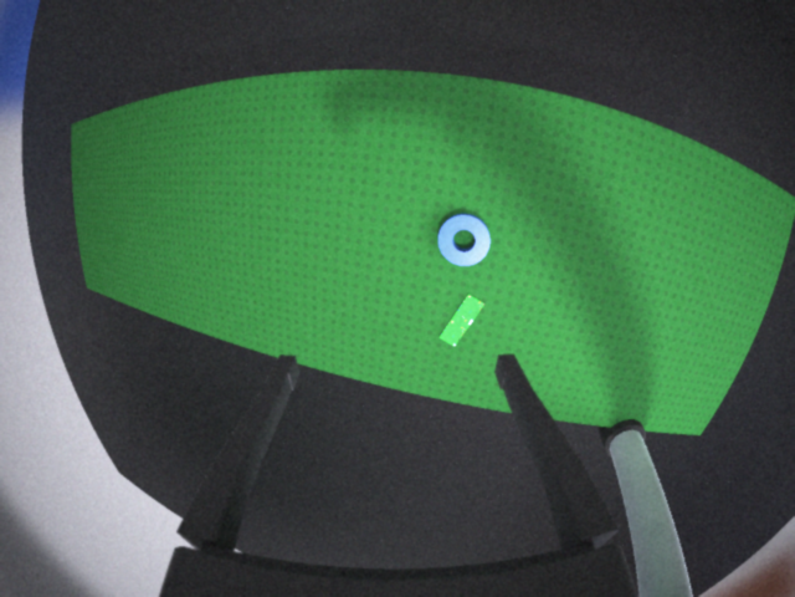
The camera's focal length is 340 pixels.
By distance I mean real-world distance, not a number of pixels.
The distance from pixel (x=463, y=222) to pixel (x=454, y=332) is 7 in.
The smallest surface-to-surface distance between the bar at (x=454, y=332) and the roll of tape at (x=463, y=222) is 2 in.
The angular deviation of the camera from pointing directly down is 26°.
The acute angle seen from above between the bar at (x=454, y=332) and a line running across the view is 63°.
